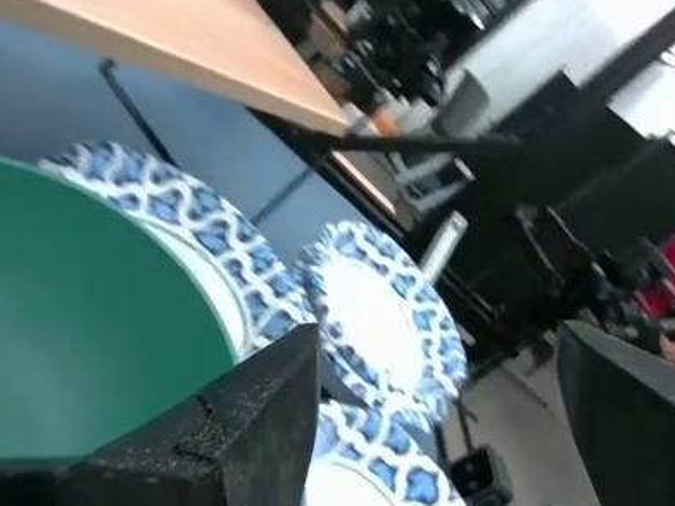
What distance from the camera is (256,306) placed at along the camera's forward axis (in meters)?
0.416

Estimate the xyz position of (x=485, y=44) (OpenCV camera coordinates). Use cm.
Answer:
(78.1, -109.6, 286.3)

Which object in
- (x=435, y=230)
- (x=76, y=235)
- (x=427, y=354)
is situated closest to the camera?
(x=76, y=235)

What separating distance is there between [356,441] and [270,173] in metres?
0.392

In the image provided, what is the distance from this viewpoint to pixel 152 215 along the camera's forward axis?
1.325ft

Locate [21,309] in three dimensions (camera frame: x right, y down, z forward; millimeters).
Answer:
(-148, 27, 275)

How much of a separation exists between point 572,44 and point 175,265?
10.155 ft

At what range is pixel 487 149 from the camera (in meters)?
0.793

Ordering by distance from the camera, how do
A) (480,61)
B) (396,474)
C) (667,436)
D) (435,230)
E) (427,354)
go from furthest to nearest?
1. (480,61)
2. (435,230)
3. (427,354)
4. (396,474)
5. (667,436)

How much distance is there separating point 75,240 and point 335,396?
215 millimetres

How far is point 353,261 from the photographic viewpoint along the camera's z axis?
20.57 inches

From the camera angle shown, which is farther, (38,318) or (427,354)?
(427,354)

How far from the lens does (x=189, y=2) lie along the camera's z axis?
328 mm

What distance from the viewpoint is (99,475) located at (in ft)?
0.129

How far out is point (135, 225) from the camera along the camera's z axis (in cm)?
27.0

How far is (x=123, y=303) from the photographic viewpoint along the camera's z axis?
285 mm

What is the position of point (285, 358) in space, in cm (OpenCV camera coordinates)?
(-0.8, 1.6, 8.8)

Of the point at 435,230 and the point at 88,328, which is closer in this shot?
the point at 88,328

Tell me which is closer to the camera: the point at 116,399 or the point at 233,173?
the point at 116,399

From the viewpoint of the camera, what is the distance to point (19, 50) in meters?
0.467

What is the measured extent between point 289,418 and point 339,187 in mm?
788

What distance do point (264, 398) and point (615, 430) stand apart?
5.2 centimetres
